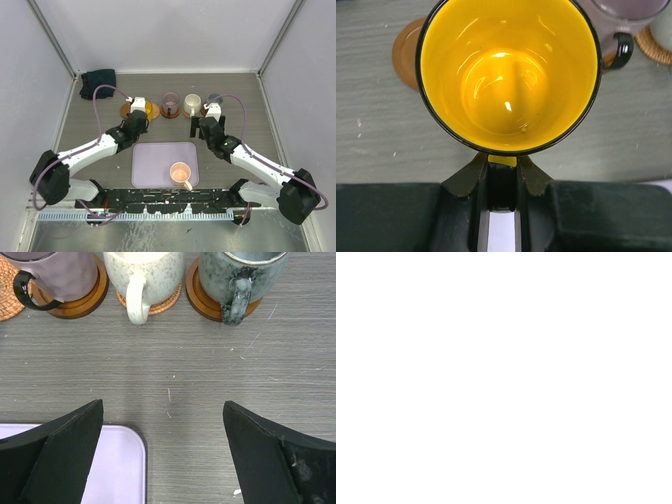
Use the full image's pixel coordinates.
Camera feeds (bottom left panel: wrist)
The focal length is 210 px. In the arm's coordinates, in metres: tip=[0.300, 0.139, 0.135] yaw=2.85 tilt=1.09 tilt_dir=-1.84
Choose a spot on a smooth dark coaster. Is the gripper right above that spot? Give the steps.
Smooth dark coaster: at (79, 307)
Going straight down, the gripper lands at: (168, 413)
Gap right in the picture ≈ -0.122 m
Gap up in the picture ≈ 0.146 m
Picture right, in the arm's axes = (cos(yaw), sin(yaw)) = (cos(2.85), sin(2.85)) = (-0.958, 0.287)
Picture up, in the arm's axes = (-sin(yaw), cos(yaw)) = (-0.287, -0.958)
Move = gap right * picture right + gap up * picture up = -0.122 * (-0.958, 0.287) + 0.146 * (-0.287, -0.958) = (0.075, -0.175) m
New position = tip + move = (0.300, 0.139) + (0.075, -0.175) = (0.375, -0.036) m
Length of the move = sqrt(0.075^2 + (-0.175)^2) = 0.190 m
Lined up (within 0.02 m)? 0.190 >= 0.02, so no
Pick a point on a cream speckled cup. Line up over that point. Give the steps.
Cream speckled cup: at (144, 268)
Going straight down, the gripper lands at: (168, 413)
Gap right in the picture ≈ -0.019 m
Gap up in the picture ≈ 0.139 m
Picture right, in the arm's axes = (cos(yaw), sin(yaw)) = (cos(2.85), sin(2.85)) = (-0.958, 0.287)
Picture up, in the arm's axes = (-sin(yaw), cos(yaw)) = (-0.287, -0.958)
Move = gap right * picture right + gap up * picture up = -0.019 * (-0.958, 0.287) + 0.139 * (-0.287, -0.958) = (-0.022, -0.139) m
New position = tip + move = (0.300, 0.139) + (-0.022, -0.139) = (0.278, 0.000) m
Length of the move = sqrt((-0.022)^2 + (-0.139)^2) = 0.141 m
Already lined up (within 0.02 m)? 0.141 >= 0.02, so no
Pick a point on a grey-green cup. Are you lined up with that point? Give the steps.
Grey-green cup: at (236, 270)
Going straight down, the gripper lands at: (168, 413)
Gap right in the picture ≈ 0.072 m
Gap up in the picture ≈ 0.135 m
Picture right, in the arm's axes = (cos(yaw), sin(yaw)) = (cos(2.85), sin(2.85)) = (-0.958, 0.287)
Picture up, in the arm's axes = (-sin(yaw), cos(yaw)) = (-0.287, -0.958)
Move = gap right * picture right + gap up * picture up = 0.072 * (-0.958, 0.287) + 0.135 * (-0.287, -0.958) = (-0.108, -0.109) m
New position = tip + move = (0.300, 0.139) + (-0.108, -0.109) = (0.192, 0.030) m
Length of the move = sqrt((-0.108)^2 + (-0.109)^2) = 0.153 m
Lined up (within 0.02 m)? 0.153 >= 0.02, so no
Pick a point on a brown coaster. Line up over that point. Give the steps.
Brown coaster: at (202, 302)
Going straight down, the gripper lands at: (168, 413)
Gap right in the picture ≈ 0.048 m
Gap up in the picture ≈ 0.150 m
Picture right, in the arm's axes = (cos(yaw), sin(yaw)) = (cos(2.85), sin(2.85)) = (-0.958, 0.287)
Picture up, in the arm's axes = (-sin(yaw), cos(yaw)) = (-0.287, -0.958)
Move = gap right * picture right + gap up * picture up = 0.048 * (-0.958, 0.287) + 0.150 * (-0.287, -0.958) = (-0.089, -0.130) m
New position = tip + move = (0.300, 0.139) + (-0.089, -0.130) = (0.211, 0.009) m
Length of the move = sqrt((-0.089)^2 + (-0.130)^2) = 0.158 m
Already lined up (within 0.02 m)? 0.158 >= 0.02, so no
